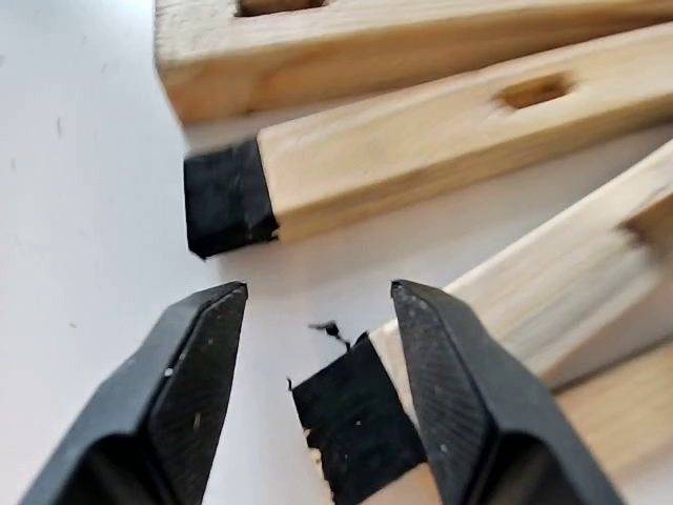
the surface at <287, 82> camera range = 0.122 meters
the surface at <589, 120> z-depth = 0.113 meters
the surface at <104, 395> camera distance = 0.055 meters
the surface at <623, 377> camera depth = 0.099 meters
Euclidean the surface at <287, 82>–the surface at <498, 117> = 0.078 meters
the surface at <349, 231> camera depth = 0.119 meters
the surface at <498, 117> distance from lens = 0.111 meters
